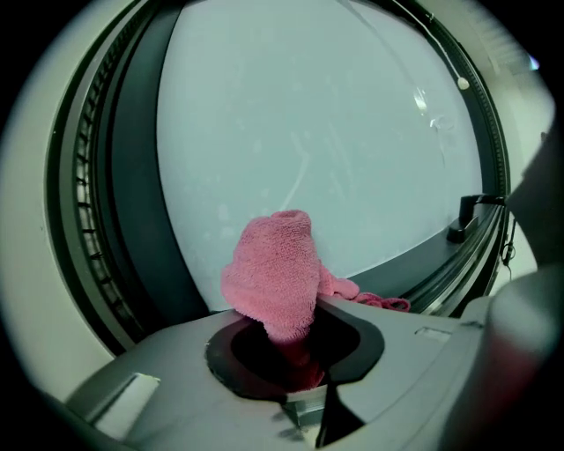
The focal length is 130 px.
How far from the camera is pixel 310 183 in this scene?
11.9 centimetres

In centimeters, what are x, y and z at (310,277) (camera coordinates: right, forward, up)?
(1.6, 7.6, -3.1)

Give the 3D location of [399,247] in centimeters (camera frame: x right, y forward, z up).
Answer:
(15.2, 14.1, -2.9)

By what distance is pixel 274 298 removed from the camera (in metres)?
0.067

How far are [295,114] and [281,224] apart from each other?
0.108 metres

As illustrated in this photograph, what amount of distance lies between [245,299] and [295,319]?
0.031 metres

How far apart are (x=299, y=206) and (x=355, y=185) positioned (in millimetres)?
63

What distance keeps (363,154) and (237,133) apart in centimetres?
12.7

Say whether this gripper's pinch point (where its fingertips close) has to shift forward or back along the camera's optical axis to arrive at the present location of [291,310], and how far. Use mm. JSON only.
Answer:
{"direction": "back", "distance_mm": 43}

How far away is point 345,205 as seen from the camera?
0.412 ft

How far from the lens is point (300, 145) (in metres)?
0.110

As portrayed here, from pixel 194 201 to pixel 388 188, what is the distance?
8.20 inches

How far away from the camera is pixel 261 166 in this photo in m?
0.114

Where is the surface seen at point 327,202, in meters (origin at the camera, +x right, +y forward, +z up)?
(0.042, 0.124, 0.023)

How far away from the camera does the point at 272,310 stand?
0.214 ft

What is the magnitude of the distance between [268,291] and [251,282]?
11 mm

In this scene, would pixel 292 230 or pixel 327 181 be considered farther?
pixel 327 181

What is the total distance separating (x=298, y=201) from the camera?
0.401ft

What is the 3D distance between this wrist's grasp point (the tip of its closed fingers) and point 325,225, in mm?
66

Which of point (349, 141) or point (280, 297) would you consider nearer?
point (280, 297)

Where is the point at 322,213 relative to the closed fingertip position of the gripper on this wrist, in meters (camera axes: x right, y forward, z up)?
(0.030, 0.016, 0.066)

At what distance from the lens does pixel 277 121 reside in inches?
4.19

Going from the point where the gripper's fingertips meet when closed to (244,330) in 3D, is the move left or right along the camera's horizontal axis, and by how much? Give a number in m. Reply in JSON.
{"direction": "left", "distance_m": 0.028}

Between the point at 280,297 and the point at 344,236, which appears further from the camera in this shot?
the point at 344,236

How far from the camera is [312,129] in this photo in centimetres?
10.8
